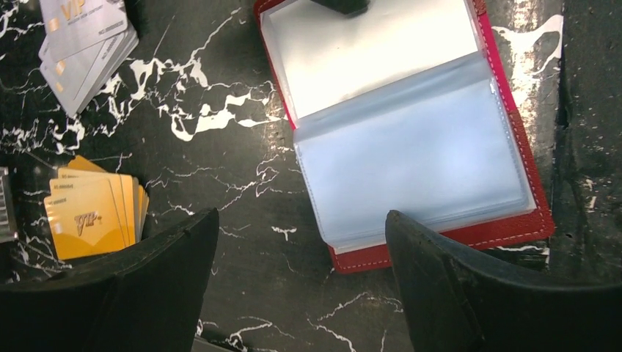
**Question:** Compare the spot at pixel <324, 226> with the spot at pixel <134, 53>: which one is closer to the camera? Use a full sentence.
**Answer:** Between the spot at pixel <324, 226> and the spot at pixel <134, 53>, the one that comes first in depth is the spot at pixel <324, 226>.

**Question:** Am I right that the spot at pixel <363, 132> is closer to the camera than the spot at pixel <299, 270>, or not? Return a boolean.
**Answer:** True

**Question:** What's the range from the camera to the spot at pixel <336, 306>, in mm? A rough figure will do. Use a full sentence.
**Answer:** From the viewpoint of this photo, the spot at pixel <336, 306> is 183 millimeters away.

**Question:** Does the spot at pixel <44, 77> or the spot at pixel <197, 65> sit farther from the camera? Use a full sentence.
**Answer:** Seen from the camera, of the spot at pixel <44, 77> and the spot at pixel <197, 65> the further one is the spot at pixel <44, 77>.

